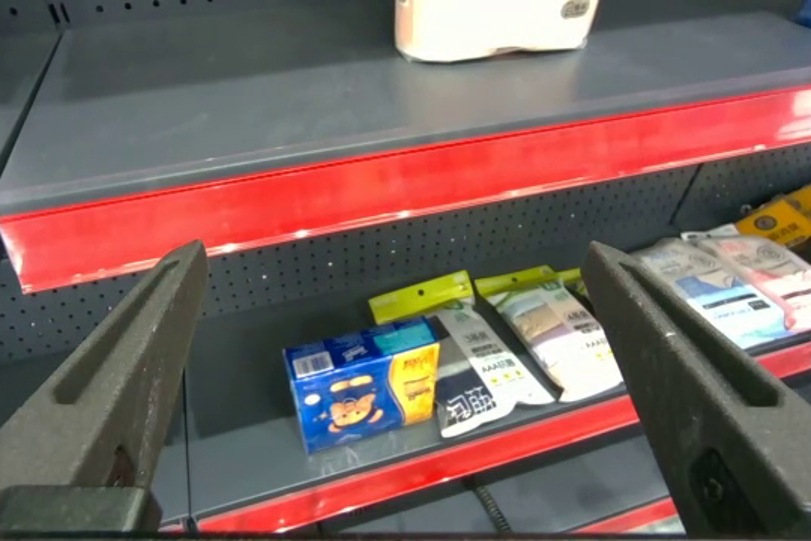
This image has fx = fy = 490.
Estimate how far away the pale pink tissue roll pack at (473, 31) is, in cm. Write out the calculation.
True size ≈ 15.1 cm
Edges: (395, 31), (587, 31)
Size in the image = 587 - 395 = 192 px
Distance = focal length × true size / size in the image = 490 × 15.1 / 192 = 38.5 cm
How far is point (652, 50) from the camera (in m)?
0.389
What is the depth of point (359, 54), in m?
0.394
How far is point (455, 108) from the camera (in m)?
0.310
